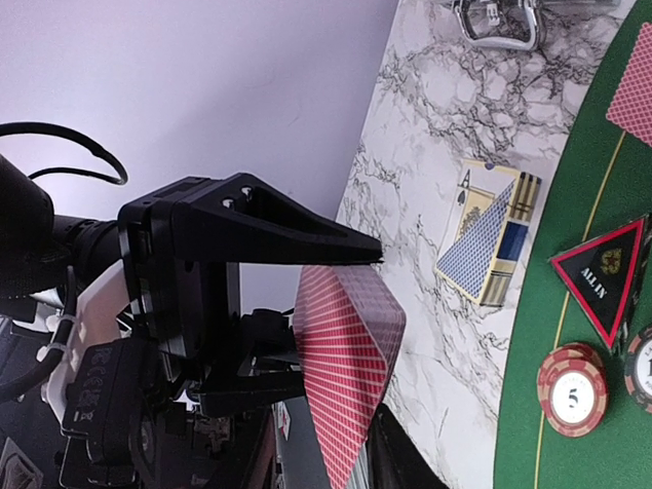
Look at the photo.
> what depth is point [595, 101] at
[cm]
15.0 cm
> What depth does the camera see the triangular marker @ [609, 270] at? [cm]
13.1 cm
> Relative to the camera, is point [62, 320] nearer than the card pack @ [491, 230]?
Yes
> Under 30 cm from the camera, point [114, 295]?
Yes
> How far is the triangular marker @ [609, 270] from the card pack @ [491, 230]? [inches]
3.4 in
